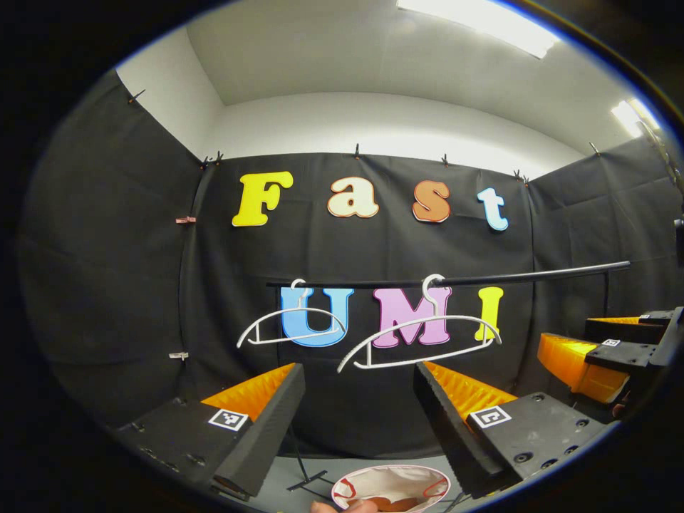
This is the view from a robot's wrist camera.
Tell me the distance between the camera and the spot at column 526, row 254. Use cm. A rough figure will do.
95 cm, roughly.
Tell me the distance between the camera and the spot at column 412, row 184. Use cm. A rough figure will do.
107 cm, roughly.
Tell me the distance between the camera and the spot at column 388, row 244. Use cm. A rough figure will do.
99 cm, roughly.
